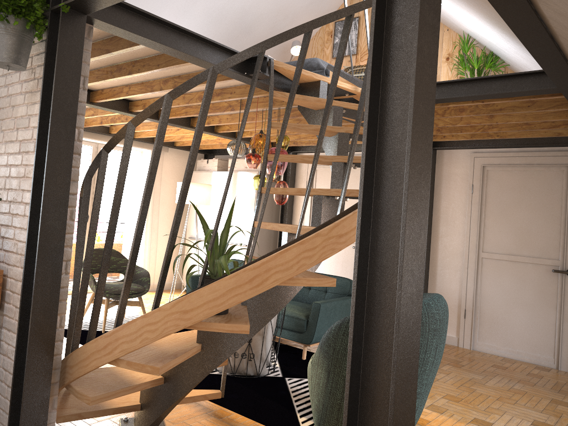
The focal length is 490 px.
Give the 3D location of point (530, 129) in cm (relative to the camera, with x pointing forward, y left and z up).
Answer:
(468, -234, 60)

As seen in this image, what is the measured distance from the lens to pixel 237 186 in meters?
7.53

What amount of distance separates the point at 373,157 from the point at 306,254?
3.38 ft

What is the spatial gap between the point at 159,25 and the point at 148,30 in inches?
3.7

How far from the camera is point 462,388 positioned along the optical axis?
4.31 metres

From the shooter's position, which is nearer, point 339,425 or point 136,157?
point 339,425

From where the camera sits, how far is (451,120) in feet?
15.6

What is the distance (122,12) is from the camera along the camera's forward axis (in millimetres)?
2779

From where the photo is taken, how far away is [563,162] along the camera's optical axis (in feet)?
17.3

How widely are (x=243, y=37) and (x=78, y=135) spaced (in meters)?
4.68

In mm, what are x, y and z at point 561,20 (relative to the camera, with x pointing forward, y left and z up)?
(2061, -1162, 719)

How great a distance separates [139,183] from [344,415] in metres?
6.89

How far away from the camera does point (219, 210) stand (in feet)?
7.51

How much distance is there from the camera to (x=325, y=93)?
378 cm

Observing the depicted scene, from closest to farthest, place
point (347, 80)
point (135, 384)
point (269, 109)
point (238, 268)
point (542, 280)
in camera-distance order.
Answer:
point (238, 268) < point (135, 384) < point (269, 109) < point (347, 80) < point (542, 280)

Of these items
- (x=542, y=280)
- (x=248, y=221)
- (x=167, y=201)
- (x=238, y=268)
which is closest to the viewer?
(x=238, y=268)

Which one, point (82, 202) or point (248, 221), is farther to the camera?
point (248, 221)

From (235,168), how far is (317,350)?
4.85 m

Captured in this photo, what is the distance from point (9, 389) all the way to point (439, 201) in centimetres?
495

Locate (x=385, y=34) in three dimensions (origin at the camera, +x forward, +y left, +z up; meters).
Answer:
(1.34, -0.28, 0.43)

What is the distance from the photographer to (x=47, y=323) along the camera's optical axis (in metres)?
2.44

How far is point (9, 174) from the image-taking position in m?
2.90

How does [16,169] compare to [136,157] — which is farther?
[136,157]
